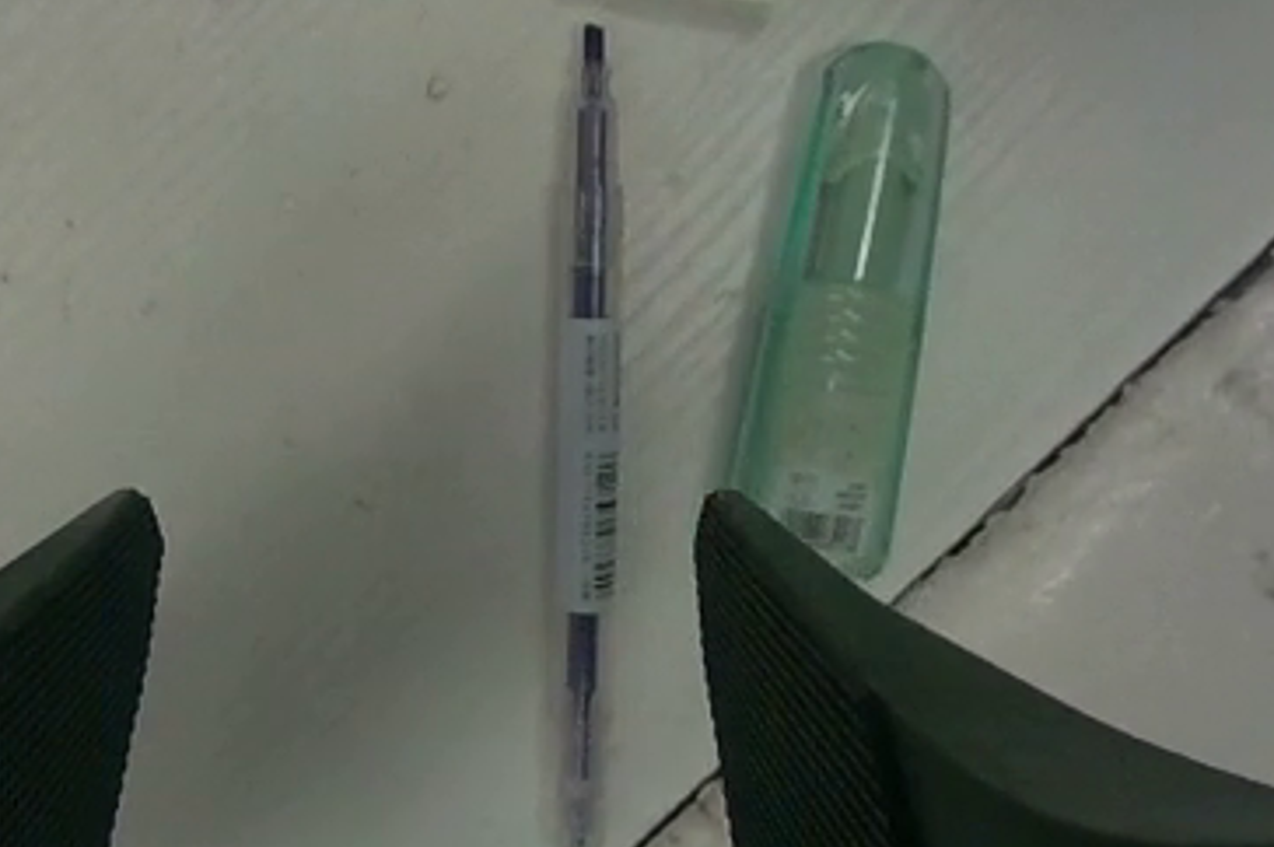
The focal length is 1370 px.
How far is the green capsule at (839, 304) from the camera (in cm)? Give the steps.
Physical size ~ 2.6 cm
Opposite edges: (756, 290), (925, 320)
Size in the image = sqrt((925 - 756)**2 + (320 - 290)**2) = 172 px
Distance from the camera = focal length * physical size / size in the image = 1370 * 2.6 / 172 = 20.7 cm
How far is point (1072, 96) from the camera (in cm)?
21.6
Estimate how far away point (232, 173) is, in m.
0.215
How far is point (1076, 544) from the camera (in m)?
0.223
